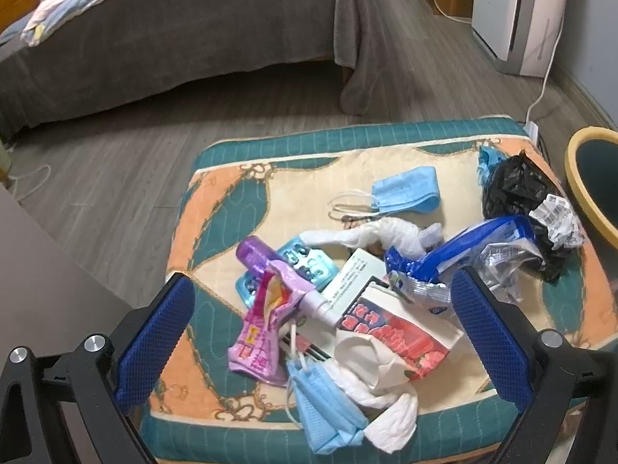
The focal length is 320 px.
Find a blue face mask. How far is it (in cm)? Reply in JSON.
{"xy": [415, 189], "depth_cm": 35.1}
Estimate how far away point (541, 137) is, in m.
0.764
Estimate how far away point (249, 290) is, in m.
0.309
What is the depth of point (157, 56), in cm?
83.1
